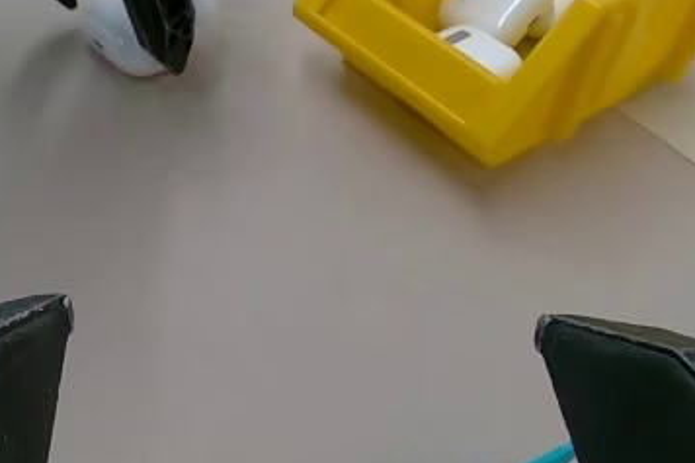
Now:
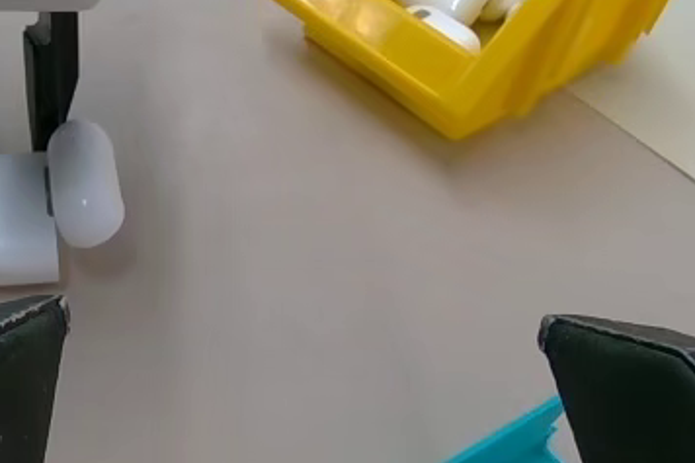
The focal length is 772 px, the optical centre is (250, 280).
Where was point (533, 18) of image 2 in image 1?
[567, 41]
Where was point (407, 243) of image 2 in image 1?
[429, 276]
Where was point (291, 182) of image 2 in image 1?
[315, 213]
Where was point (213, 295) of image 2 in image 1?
[224, 330]
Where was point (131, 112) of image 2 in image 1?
[160, 143]
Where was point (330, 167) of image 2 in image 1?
[357, 196]
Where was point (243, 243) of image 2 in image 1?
[259, 276]
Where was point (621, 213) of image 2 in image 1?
[669, 243]
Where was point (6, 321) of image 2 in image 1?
on the gripper
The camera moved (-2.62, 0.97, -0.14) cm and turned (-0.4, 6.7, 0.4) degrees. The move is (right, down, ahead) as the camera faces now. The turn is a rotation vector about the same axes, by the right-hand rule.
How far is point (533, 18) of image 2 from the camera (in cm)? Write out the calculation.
In image 1: (567, 41)
Lens distortion: small
Without the rotation = (567, 41) rotated by (0.4, -6.7, -0.4) degrees = (465, 43)
Shift in x = 465 − 533 = -68 px
Pixels from centre = 465 − 250 = 215 px
Depth = (focal length × move right − pixels from centre × move ahead) ÷ shift = (772 × (-2.62) − 215 × (-0.14)) ÷ (-68) = (-2022.64 − (-30.1)) ÷ (-68) = -1992.54 ÷ (-68) = 29.3 cm
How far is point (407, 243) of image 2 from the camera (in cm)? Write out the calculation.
In image 1: (429, 276)
Lens distortion: small
Without the rotation = (429, 276) rotated by (0.4, -6.7, -0.4) degrees = (336, 270)
Shift in x = 336 − 407 = -71 px
Pixels from centre = 336 − 250 = 86 px
Depth = (focal length × move right − pixels from centre × move ahead) ÷ shift = (772 × (-2.62) − 86 × (-0.14)) ÷ (-71) = (-2022.64 − (-12.04)) ÷ (-71) = -2010.6 ÷ (-71) = 28.3 cm
